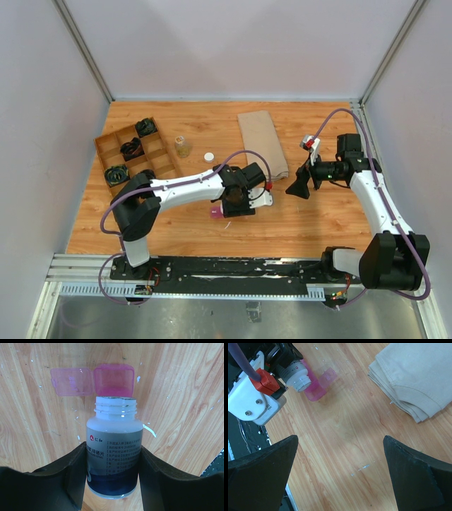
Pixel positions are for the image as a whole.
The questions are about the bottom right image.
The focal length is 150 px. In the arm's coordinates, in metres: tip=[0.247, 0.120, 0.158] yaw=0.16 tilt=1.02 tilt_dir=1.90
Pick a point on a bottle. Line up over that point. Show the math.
Bottle: pixel (299, 375)
Spot straight below the gripper: (362, 439)
Error right in the picture ≈ -0.105 m
Error up in the picture ≈ 0.118 m
Picture right, in the arm's axes = (cos(yaw), sin(yaw)) = (cos(0.16), sin(0.16)) = (0.987, 0.159)
Picture up, in the arm's axes = (-sin(yaw), cos(yaw)) = (-0.159, 0.987)
Move = error right × picture right + error up × picture up = -0.105 × (0.987, 0.159) + 0.118 × (-0.159, 0.987) = (-0.122, 0.100) m
Target = tip + move = (0.247, 0.120) + (-0.122, 0.100) = (0.125, 0.220) m
Distance to move = √((-0.122)² + 0.100²) = 0.158 m
Lined up to begin with (within 0.02 m)? 0.158 ≥ 0.02, so no
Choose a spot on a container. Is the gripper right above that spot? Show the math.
Container: pixel (316, 391)
Spot straight below the gripper: (362, 439)
Error right in the picture ≈ -0.103 m
Error up in the picture ≈ 0.109 m
Picture right, in the arm's axes = (cos(yaw), sin(yaw)) = (cos(0.16), sin(0.16)) = (0.987, 0.159)
Picture up, in the arm's axes = (-sin(yaw), cos(yaw)) = (-0.159, 0.987)
Move = error right × picture right + error up × picture up = -0.103 × (0.987, 0.159) + 0.109 × (-0.159, 0.987) = (-0.119, 0.091) m
Target = tip + move = (0.247, 0.120) + (-0.119, 0.091) = (0.128, 0.211) m
Distance to move = √((-0.119)² + 0.091²) = 0.150 m
Lined up (within 0.02 m)? 0.150 ≥ 0.02, so no
